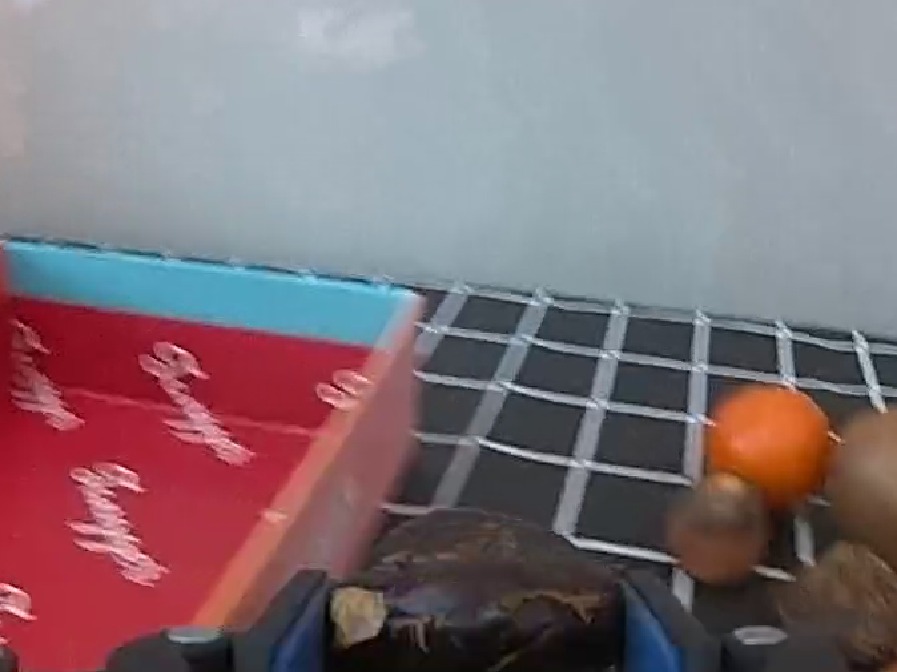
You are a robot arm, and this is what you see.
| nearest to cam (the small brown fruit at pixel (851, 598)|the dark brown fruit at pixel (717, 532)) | small brown fruit |
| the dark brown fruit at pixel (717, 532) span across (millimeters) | 32 |
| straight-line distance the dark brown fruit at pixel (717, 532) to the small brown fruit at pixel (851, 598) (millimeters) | 50 |
